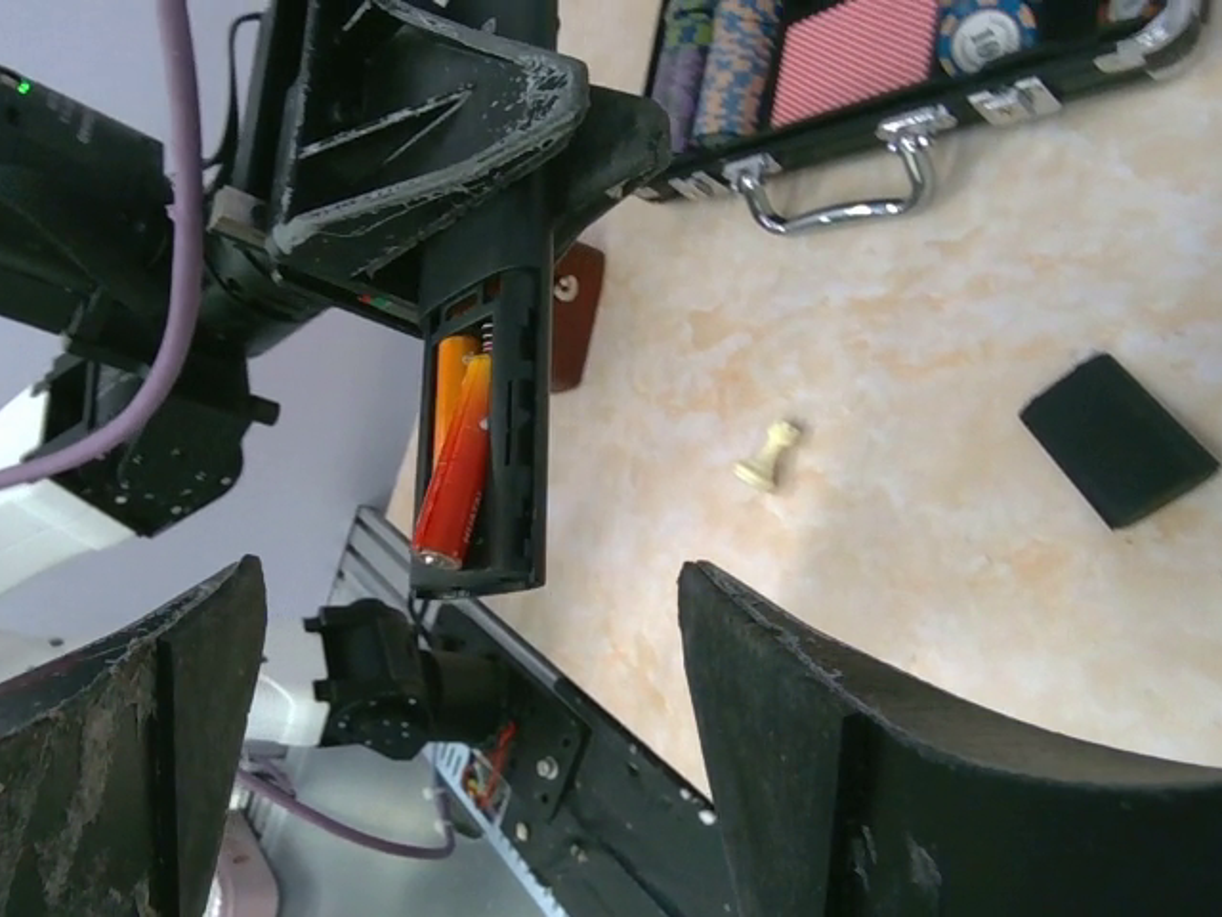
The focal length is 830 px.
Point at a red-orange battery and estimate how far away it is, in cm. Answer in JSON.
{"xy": [455, 486], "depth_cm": 15.3}
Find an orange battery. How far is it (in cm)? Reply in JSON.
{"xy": [455, 348], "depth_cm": 17.4}
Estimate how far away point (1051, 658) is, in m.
0.322
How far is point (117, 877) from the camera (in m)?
0.089
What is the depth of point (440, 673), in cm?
54.5
